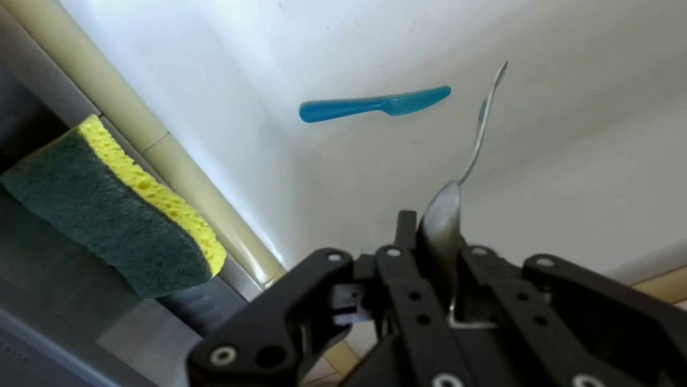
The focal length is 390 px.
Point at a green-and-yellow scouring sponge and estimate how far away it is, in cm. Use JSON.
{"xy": [108, 215], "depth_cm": 23.2}
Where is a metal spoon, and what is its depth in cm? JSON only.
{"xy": [447, 206], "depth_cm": 13.9}
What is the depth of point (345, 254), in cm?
12.2
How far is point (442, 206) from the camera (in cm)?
14.1
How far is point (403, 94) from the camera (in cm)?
45.2
